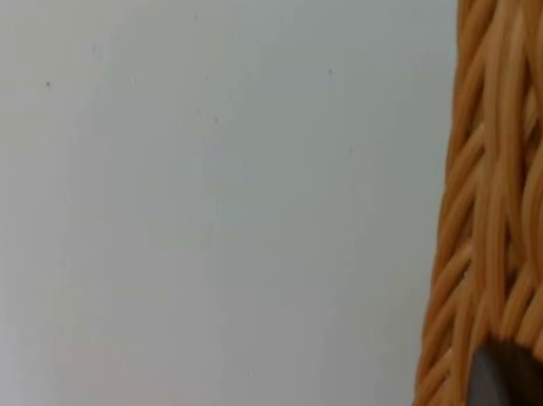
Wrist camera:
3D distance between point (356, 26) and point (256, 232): 7.7 centimeters
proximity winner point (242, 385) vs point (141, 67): point (141, 67)
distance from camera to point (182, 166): 23.8 centimeters
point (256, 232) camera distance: 24.9 centimeters
